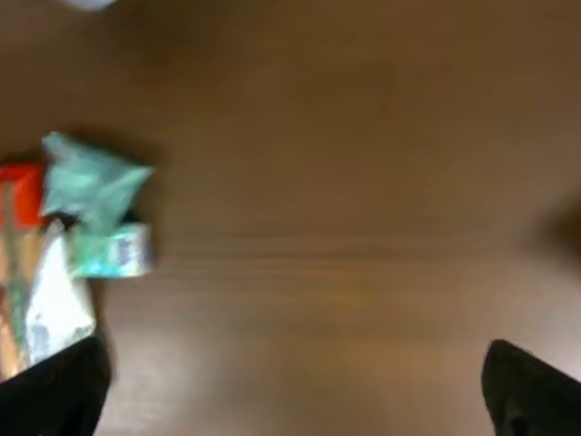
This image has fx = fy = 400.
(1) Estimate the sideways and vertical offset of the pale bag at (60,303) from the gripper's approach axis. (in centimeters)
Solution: left: 24.5 cm, down: 18.6 cm
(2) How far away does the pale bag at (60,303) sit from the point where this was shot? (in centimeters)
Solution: 41.4 cm
